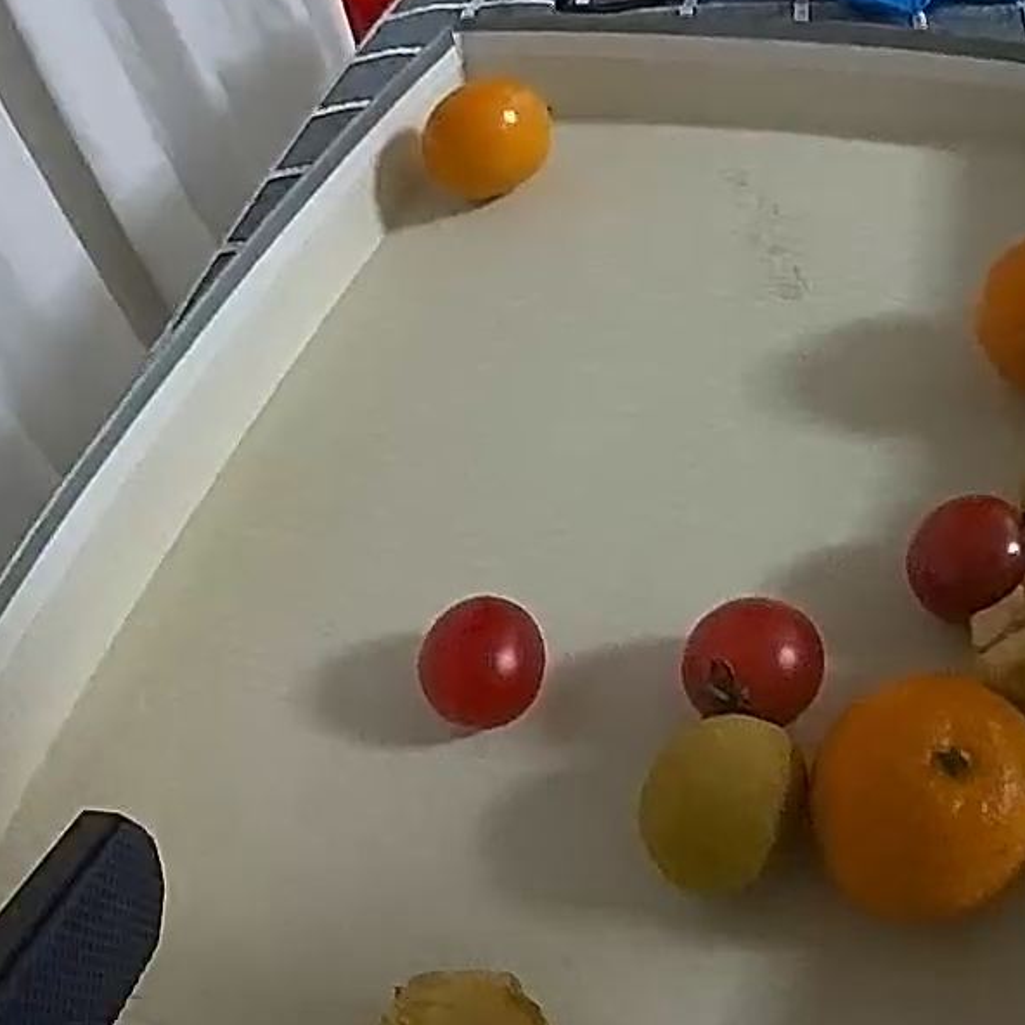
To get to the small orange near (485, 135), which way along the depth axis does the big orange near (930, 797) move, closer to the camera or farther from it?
farther
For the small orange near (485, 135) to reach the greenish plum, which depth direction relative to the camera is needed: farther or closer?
closer
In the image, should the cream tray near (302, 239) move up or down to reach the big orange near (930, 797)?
down
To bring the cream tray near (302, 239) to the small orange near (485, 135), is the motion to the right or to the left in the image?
right
